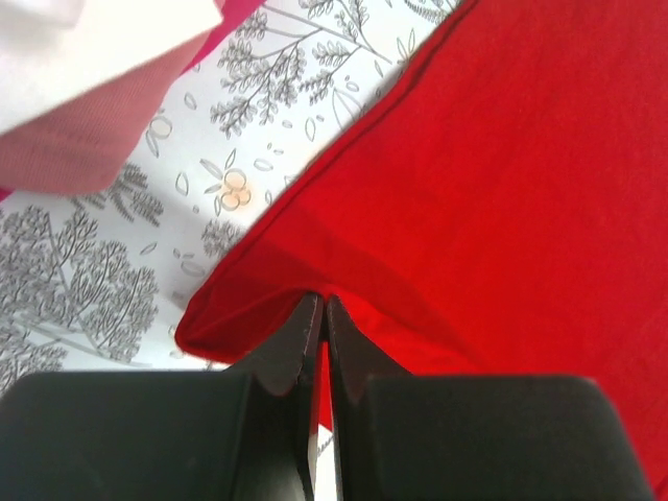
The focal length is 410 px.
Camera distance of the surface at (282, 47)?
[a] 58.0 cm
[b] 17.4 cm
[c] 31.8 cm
[b] 17.4 cm
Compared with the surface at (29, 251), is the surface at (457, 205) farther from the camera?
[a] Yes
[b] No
[a] Yes
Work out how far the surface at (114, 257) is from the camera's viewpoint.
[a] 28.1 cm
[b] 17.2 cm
[b] 17.2 cm
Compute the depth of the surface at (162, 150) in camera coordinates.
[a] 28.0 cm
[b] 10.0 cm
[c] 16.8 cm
[c] 16.8 cm
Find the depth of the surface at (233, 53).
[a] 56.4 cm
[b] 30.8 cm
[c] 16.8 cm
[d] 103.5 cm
[c] 16.8 cm
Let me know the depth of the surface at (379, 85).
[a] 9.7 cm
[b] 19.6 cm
[b] 19.6 cm
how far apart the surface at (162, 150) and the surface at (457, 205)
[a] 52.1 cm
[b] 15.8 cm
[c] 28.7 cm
[b] 15.8 cm
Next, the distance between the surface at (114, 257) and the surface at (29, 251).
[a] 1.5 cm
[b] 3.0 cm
[b] 3.0 cm
